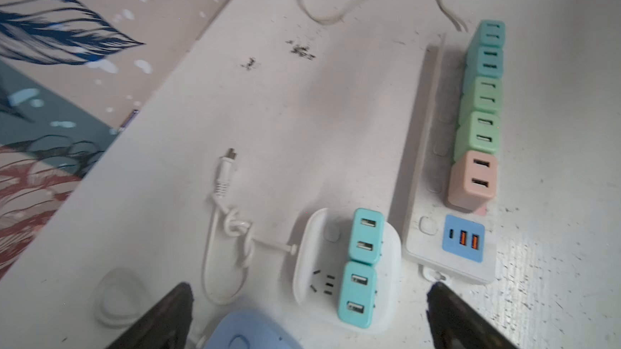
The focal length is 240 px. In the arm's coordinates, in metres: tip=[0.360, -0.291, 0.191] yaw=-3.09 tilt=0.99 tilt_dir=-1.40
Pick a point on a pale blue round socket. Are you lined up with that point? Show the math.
Pale blue round socket: at (252, 346)
Spot straight below the gripper: (335, 298)
Error right in the image ≈ -0.077 m
Error up in the image ≈ -0.034 m
Image right, in the arm's axes = (cos(yaw), sin(yaw)) = (cos(-3.09), sin(-3.09)) = (-0.999, -0.052)
Image up, in the arm's axes = (-sin(yaw), cos(yaw)) = (0.052, -0.999)
Move = error right · image right + error up · image up = -0.077 · (-0.999, -0.052) + (-0.034) · (0.052, -0.999) = (0.075, 0.038) m
Target = tip + move = (0.360, -0.291) + (0.075, 0.038) = (0.435, -0.253) m
Distance to move = √(0.075² + 0.038²) = 0.084 m
Lined up (within 0.02 m)? 0.084 ≥ 0.02, so no
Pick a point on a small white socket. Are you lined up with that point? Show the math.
Small white socket: at (312, 242)
Spot straight below the gripper: (335, 298)
Error right in the image ≈ -0.021 m
Error up in the image ≈ 0.047 m
Image right, in the arm's axes = (cos(yaw), sin(yaw)) = (cos(-3.09), sin(-3.09)) = (-0.999, -0.052)
Image up, in the arm's axes = (-sin(yaw), cos(yaw)) = (0.052, -0.999)
Move = error right · image right + error up · image up = -0.021 · (-0.999, -0.052) + 0.047 · (0.052, -0.999) = (0.023, -0.046) m
Target = tip + move = (0.360, -0.291) + (0.023, -0.046) = (0.383, -0.337) m
Distance to move = √(0.023² + (-0.046)²) = 0.051 m
Lined up (within 0.02 m)? 0.051 ≥ 0.02, so no
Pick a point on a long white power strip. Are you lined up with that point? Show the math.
Long white power strip: at (418, 169)
Spot straight below the gripper: (335, 298)
Error right in the image ≈ 0.100 m
Error up in the image ≈ 0.119 m
Image right, in the arm's axes = (cos(yaw), sin(yaw)) = (cos(-3.09), sin(-3.09)) = (-0.999, -0.052)
Image up, in the arm's axes = (-sin(yaw), cos(yaw)) = (0.052, -0.999)
Move = error right · image right + error up · image up = 0.100 · (-0.999, -0.052) + 0.119 · (0.052, -0.999) = (-0.094, -0.124) m
Target = tip + move = (0.360, -0.291) + (-0.094, -0.124) = (0.266, -0.415) m
Distance to move = √((-0.094)² + (-0.124)²) = 0.156 m
Lined up (within 0.02 m)? 0.156 ≥ 0.02, so no
